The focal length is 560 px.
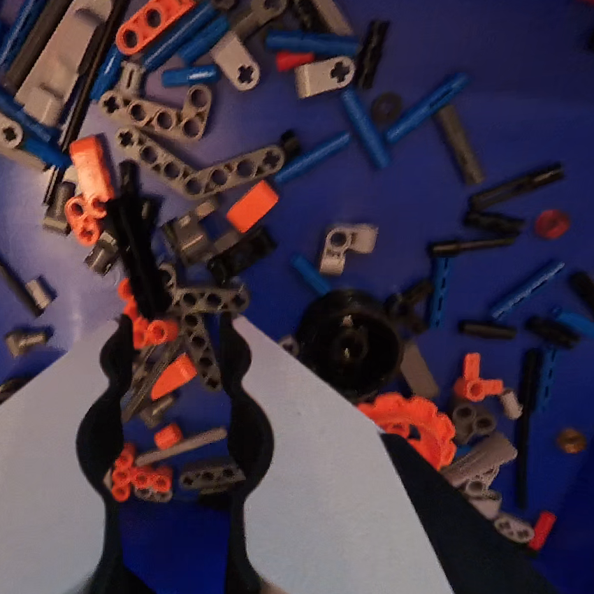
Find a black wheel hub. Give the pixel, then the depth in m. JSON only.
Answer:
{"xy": [348, 349], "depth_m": 0.190}

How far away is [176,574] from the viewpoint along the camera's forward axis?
0.604 ft

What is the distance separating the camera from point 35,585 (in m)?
0.059

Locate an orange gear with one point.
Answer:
(414, 425)

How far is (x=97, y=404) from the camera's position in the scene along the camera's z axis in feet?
0.307

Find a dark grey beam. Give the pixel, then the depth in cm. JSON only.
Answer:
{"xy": [203, 312], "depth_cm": 18.9}

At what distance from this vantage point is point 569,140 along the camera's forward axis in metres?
0.186

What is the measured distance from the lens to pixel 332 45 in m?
0.166

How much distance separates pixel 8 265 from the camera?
185 millimetres

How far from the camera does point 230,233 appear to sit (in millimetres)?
181

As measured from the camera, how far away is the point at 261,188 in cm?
17.7
